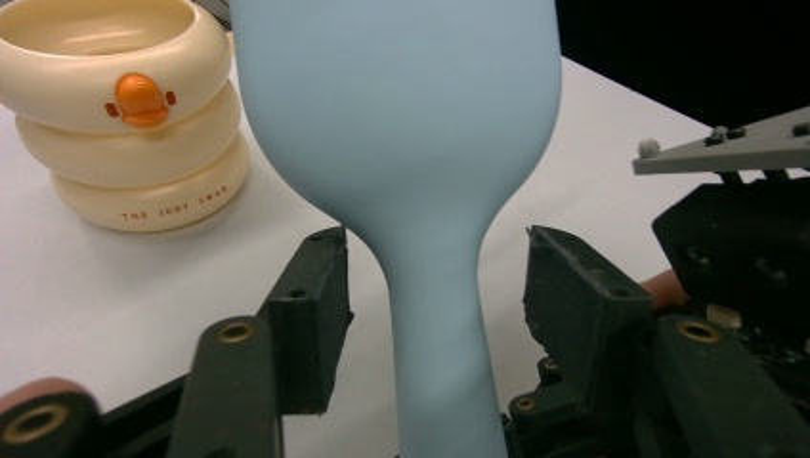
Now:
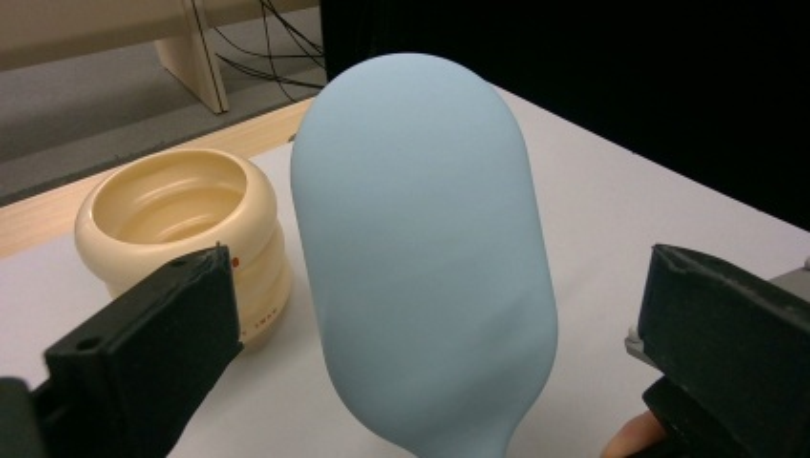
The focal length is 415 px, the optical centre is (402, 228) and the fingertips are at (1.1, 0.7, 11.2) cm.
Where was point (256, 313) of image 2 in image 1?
[202, 187]
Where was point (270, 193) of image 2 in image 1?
[224, 42]
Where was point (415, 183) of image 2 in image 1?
out of view
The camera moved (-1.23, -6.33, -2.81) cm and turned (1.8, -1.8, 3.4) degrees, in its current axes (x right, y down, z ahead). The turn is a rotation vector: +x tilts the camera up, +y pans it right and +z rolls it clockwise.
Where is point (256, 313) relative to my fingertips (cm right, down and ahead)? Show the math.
Match in image 1: (202, 187)
Lens distortion: small
Without the rotation = (202, 187) rotated by (-1.8, 1.8, -3.4) degrees = (217, 212)
Shift in y = 212 − 313 = -101 px
Pixels from centre = 212 − 228 = -16 px
Depth = (focal length × move down − pixels from centre × move ahead) / shift = (415 × (-6.33) − (-16) × (-2.81)) / (-101) = (-2626.95 − 44.96) / (-101) = -2671.91 / (-101) = 26.5 cm
Right of the camera = (x − centre x) × depth / focal length = (256 − 402) × 26.5 / 415 = -9.3 cm
Down from the camera = (y − centre y) × depth / focal length = (313 − 228) × 26.5 / 415 = 5.4 cm
From the fingertips = (right, down, depth) − fingertips = (-9.3, 5.4, 26.5) − (1.1, 0.7, 11.2) = (-10.4, 4.7, 15.3) cm
Between the fingers? no
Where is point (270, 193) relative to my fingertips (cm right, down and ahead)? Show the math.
Match in image 1: (224, 42)
Lens distortion: small
Without the rotation = (224, 42) rotated by (-1.8, 1.8, -3.4) degrees = (231, 70)
Shift in y = 70 − 193 = -123 px
Pixels from centre = 70 − 228 = -158 px
Depth = (focal length × move down − pixels from centre × move ahead) / shift = (415 × (-6.33) − (-158) × (-2.81)) / (-123) = (-2626.95 − 443.98) / (-123) = -3070.93 / (-123) = 25.0 cm
Right of the camera = (x − centre x) × depth / focal length = (270 − 402) × 25.0 / 415 = -8.0 cm
Down from the camera = (y − centre y) × depth / focal length = (193 − 228) × 25.0 / 415 = -2.1 cm
From the fingertips = (right, down, depth) − fingertips = (-8.0, -2.1, 25.0) − (1.1, 0.7, 11.2) = (-9.1, -2.8, 13.8) cm
Between the fingers? no
